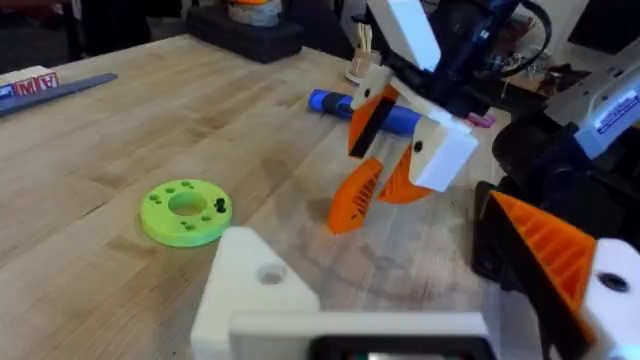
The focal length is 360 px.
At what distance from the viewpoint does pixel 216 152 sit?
0.500 m

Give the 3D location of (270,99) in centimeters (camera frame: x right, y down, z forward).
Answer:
(-8.7, -15.6, 67.3)

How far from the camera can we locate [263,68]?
78.9cm

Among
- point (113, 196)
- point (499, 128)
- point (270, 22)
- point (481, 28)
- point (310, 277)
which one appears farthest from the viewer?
point (270, 22)

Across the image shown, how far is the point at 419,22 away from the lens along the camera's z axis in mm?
267

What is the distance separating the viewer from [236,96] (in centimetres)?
65.3

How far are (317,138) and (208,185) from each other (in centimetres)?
22.9

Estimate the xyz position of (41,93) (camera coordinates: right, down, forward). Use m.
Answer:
(-0.393, -0.129, 0.519)

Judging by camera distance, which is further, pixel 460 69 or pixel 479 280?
pixel 479 280

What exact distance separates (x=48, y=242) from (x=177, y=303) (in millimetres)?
137

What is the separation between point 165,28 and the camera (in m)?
2.469

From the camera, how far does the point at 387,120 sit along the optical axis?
0.639m

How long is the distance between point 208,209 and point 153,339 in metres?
0.136

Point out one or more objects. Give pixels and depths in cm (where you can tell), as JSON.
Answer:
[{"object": "bare white holder", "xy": [255, 285]}, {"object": "blue screwdriver", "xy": [335, 103], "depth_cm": 64.4}]

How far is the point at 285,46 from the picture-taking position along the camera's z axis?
0.852 meters

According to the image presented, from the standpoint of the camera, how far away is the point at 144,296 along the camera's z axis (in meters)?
0.307

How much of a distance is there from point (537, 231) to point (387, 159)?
0.445 m

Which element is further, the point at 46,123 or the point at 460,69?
the point at 46,123
